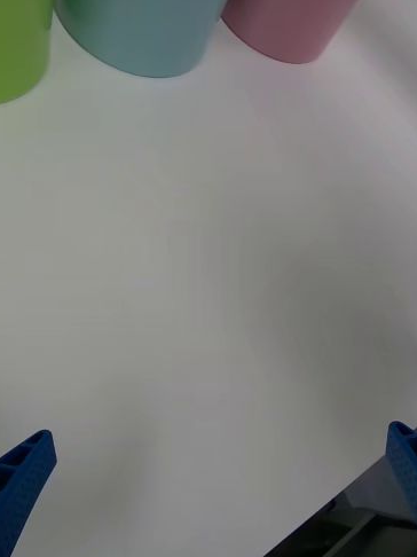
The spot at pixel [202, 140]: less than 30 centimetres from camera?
No.

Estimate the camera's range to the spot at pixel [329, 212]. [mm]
453 millimetres.

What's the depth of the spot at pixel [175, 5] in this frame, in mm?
379 millimetres.

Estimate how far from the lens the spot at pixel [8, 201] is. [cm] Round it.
34 centimetres.

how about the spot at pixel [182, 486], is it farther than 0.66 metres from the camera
No.

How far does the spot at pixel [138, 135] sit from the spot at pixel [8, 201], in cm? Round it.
13 centimetres.

